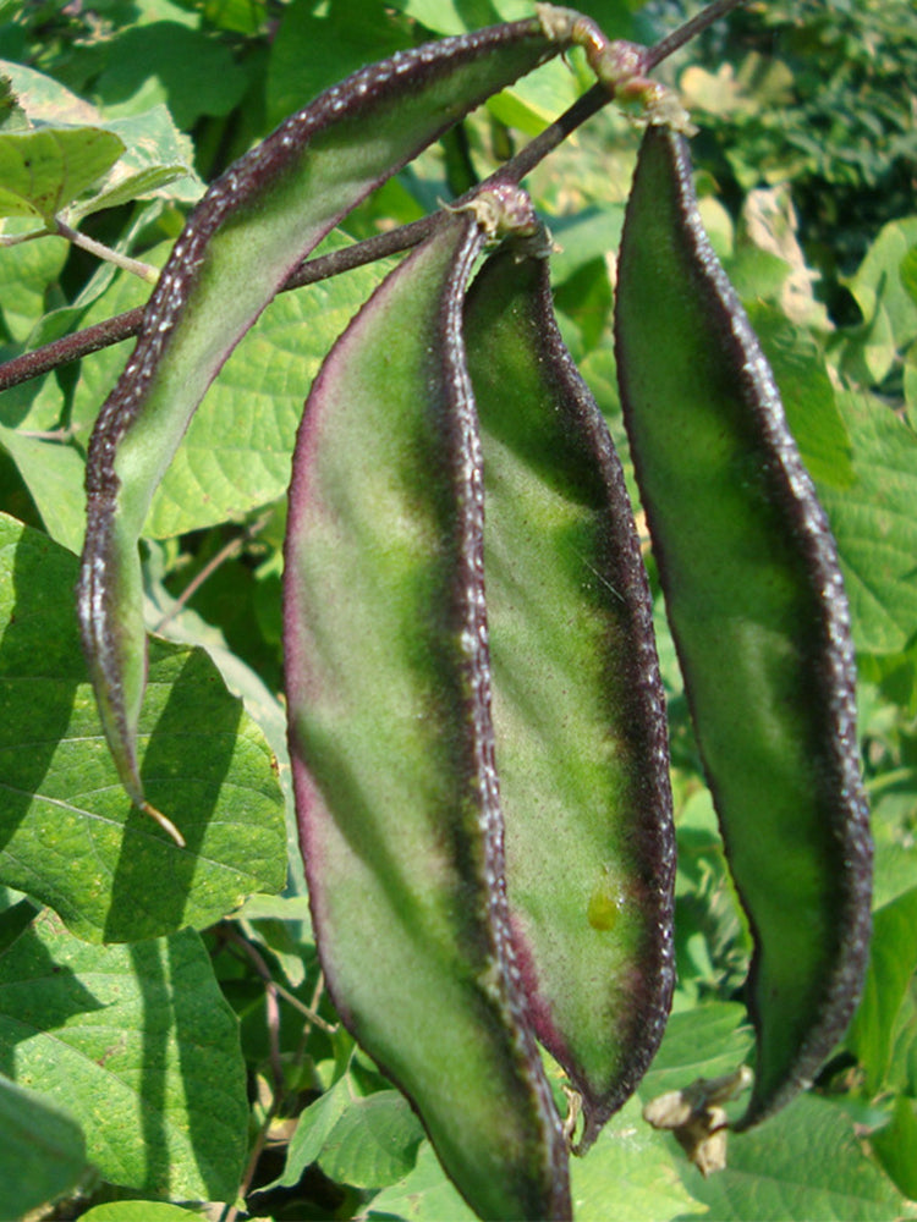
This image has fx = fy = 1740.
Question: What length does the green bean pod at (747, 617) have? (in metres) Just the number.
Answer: 0.092

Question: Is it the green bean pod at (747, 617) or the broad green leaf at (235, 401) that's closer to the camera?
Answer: green bean pod

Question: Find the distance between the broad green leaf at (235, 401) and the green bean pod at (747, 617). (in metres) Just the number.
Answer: 0.093

